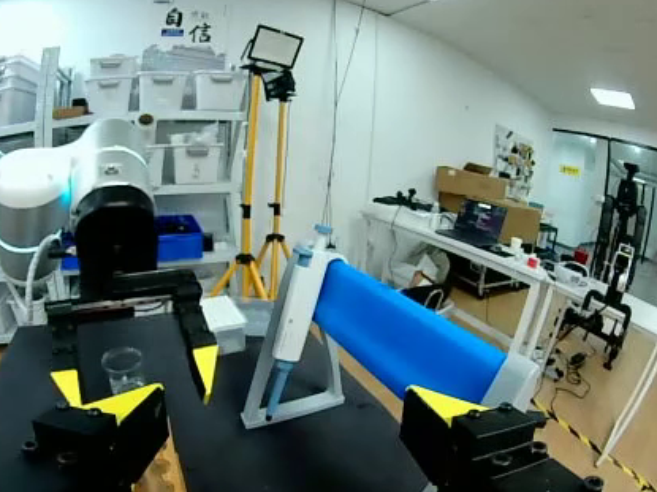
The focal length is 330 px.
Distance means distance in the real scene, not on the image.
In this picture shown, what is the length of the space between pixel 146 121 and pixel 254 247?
131.2 cm

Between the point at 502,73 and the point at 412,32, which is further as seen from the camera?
the point at 502,73

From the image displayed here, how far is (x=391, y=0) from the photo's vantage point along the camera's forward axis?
2291 millimetres

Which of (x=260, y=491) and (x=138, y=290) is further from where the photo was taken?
(x=260, y=491)

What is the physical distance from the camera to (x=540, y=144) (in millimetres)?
4363

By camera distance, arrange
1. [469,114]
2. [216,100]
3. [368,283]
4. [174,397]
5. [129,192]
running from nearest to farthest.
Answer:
[129,192], [368,283], [174,397], [216,100], [469,114]

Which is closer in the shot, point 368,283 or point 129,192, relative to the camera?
point 129,192

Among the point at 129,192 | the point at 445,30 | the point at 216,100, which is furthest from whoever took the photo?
the point at 445,30

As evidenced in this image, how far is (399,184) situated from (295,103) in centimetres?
126.2

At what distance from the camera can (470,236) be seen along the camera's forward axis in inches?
79.26

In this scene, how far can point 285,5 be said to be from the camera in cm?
214.9

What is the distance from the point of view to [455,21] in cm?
243.1

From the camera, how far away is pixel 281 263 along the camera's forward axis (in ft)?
8.31

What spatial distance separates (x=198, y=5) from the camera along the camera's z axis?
1.84 meters

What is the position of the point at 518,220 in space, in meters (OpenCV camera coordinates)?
(1.874, -0.279, 2.900)

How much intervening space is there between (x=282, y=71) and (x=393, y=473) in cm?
194.6

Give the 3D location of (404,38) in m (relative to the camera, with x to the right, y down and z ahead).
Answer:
(0.792, -2.015, 2.744)

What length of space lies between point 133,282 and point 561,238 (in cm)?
603.5

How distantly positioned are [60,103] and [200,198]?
122.9 cm

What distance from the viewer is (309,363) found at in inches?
23.60

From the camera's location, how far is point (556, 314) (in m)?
2.73

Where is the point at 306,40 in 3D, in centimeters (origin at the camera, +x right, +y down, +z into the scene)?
(-12.6, -165.8, 231.8)

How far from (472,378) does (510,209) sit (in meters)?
3.10
